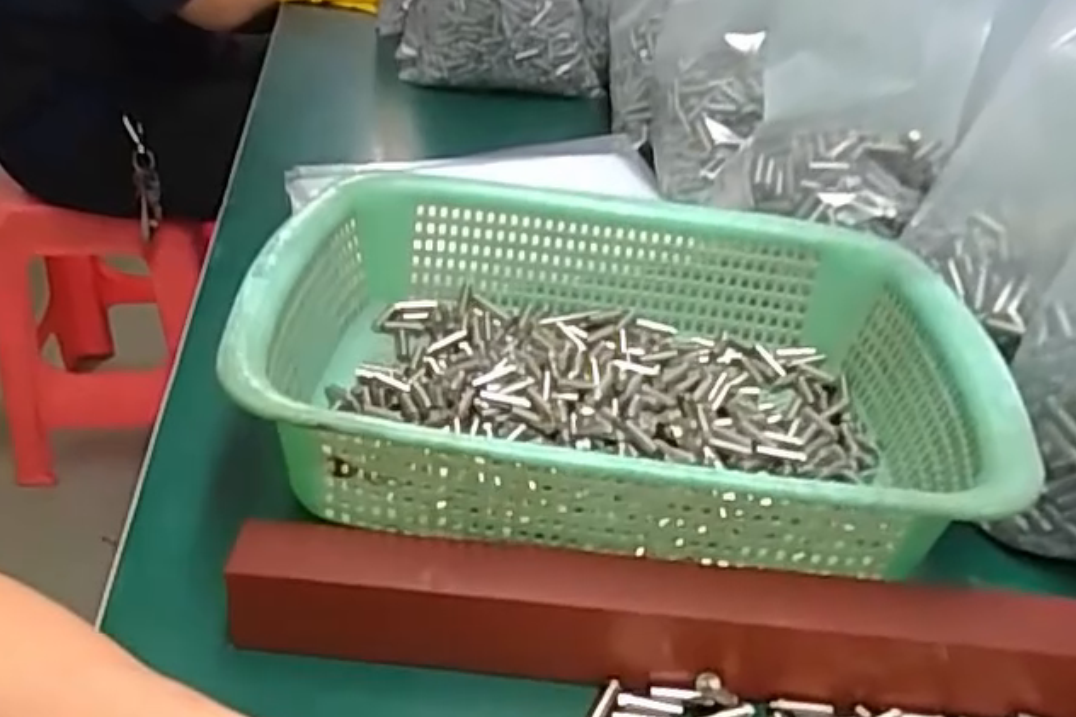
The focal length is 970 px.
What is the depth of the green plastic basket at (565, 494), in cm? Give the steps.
Opposite edges: (215, 356), (1036, 438)
Physical span ≈ 36.2 cm
Span in the image = √((1036 - 215)² + (438 - 356)²) = 825 px
Depth = focal length × physical span / span in the image = 970 × 36.2 / 825 = 42.6 cm
